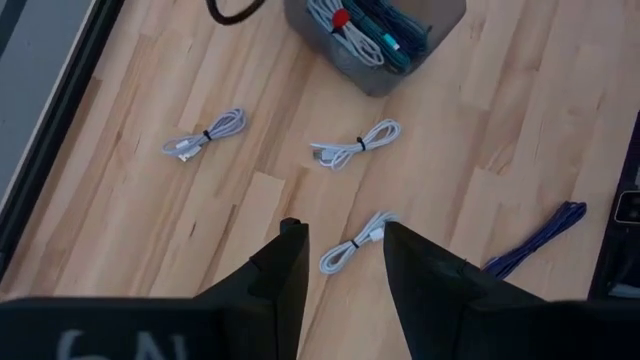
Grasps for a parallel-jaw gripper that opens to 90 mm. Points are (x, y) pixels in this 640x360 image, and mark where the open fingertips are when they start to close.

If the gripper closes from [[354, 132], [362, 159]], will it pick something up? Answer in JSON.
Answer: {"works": true}

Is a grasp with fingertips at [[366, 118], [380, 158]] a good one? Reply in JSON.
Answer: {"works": true}

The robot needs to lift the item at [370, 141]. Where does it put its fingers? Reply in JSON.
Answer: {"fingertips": [[354, 132], [363, 160]]}

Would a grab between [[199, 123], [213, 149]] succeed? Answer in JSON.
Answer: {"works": true}

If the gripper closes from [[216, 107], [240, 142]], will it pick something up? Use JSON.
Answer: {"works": true}

